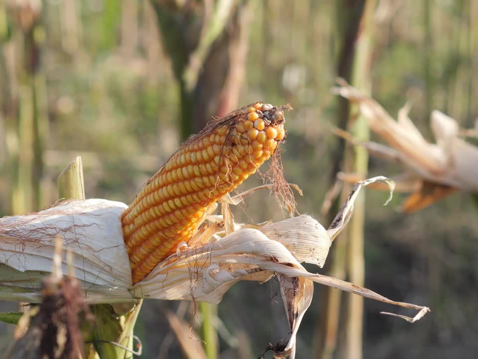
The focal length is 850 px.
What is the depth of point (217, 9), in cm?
72.6
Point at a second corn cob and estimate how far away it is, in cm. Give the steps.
Pixel: (198, 182)
Edges: (128, 254), (273, 106)
Span in pixels = sqrt((273 - 128)^2 + (254 - 106)^2) = 207 px
True span ≈ 12.5 cm
Depth = focal length * true span / span in pixels = 850 * 12.5 / 207 = 51.3 cm
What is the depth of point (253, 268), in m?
0.53
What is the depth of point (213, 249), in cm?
53.4
